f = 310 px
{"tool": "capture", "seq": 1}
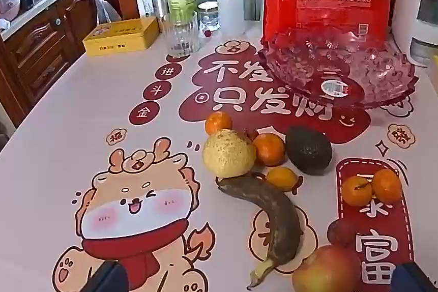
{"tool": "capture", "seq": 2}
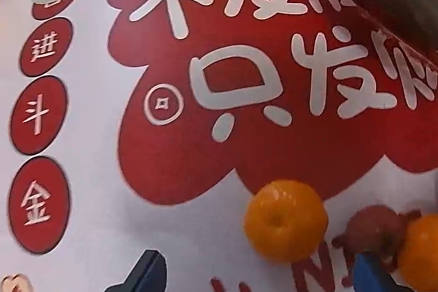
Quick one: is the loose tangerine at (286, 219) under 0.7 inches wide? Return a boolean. False
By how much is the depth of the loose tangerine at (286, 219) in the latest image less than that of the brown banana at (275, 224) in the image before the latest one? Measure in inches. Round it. 8
